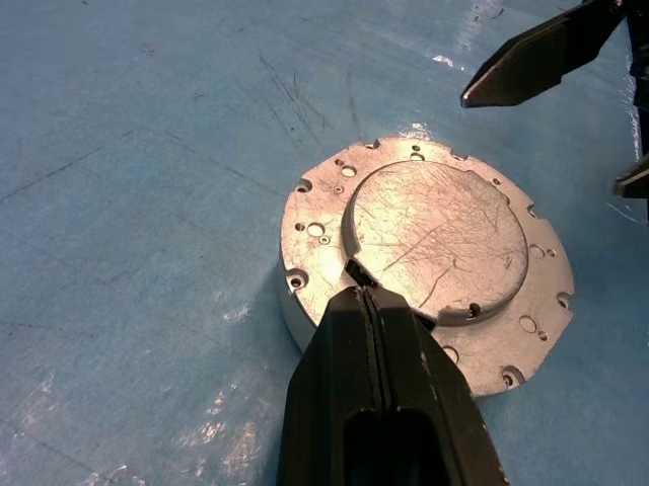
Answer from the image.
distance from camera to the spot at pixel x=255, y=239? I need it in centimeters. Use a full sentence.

The distance between the lens and the spot at pixel x=255, y=239 is 15.8 cm.

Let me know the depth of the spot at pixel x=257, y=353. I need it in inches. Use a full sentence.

From where the picture was taken, the spot at pixel x=257, y=353 is about 5.3 in away.

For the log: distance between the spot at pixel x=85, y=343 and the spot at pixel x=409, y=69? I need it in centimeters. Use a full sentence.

The spot at pixel x=85, y=343 and the spot at pixel x=409, y=69 sit about 22.8 cm from each other.

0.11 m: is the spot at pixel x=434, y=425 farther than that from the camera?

No.

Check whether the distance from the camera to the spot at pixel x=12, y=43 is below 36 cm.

Yes.

